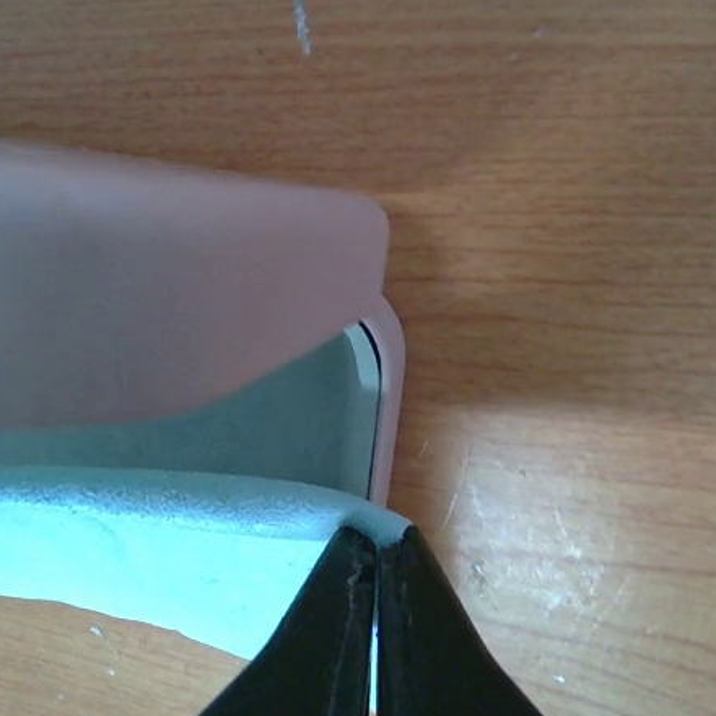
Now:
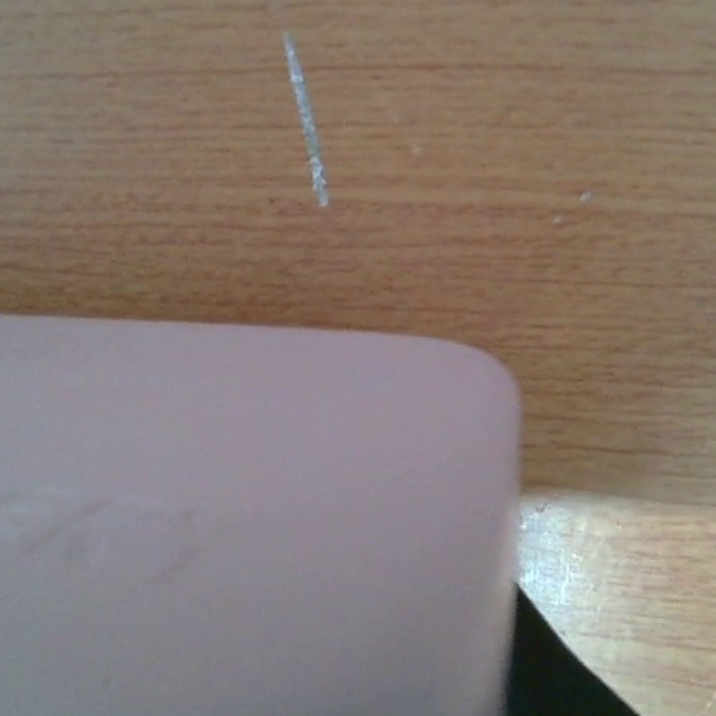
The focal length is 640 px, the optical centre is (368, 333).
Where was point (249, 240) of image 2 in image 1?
[240, 89]
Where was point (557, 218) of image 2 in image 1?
[513, 55]
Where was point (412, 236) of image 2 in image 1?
[384, 79]
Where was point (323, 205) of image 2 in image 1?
[305, 53]
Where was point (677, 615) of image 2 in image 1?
[629, 450]
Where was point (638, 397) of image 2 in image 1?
[589, 228]
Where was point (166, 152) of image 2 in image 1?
[168, 9]
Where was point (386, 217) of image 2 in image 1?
[361, 61]
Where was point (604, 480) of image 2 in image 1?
[560, 313]
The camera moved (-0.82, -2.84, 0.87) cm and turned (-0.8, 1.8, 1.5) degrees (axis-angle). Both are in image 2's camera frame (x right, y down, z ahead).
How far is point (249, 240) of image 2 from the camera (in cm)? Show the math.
Match in image 1: (240, 89)
Lens distortion: small
With the camera's turn undone = (240, 89) rotated by (0.8, -1.8, -1.5) degrees = (212, 81)
Disparity in y = 81 - 240 = -159 px
Pixels from centre = 81 - 333 = -252 px
Depth = (focal length * move down - pixels from centre * move ahead) / disparity = (640 * (-2.84) - (-252) * 0.87) / (-159) = (-1817.6 - (-219.24)) / (-159) = -1598.36 / (-159) = 10.1 cm
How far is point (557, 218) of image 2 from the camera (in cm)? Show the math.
Match in image 1: (513, 55)
Lens distortion: small
With the camera's turn undone = (513, 55) rotated by (0.8, -1.8, -1.5) degrees = (485, 43)
Disparity in y = 43 - 218 = -175 px
Pixels from centre = 43 - 333 = -290 px
Depth = (focal length * move down - pixels from centre * move ahead) / disparity = (640 * (-2.84) - (-290) * 0.87) / (-175) = (-1817.6 - (-252.3)) / (-175) = -1565.3 / (-175) = 8.9 cm
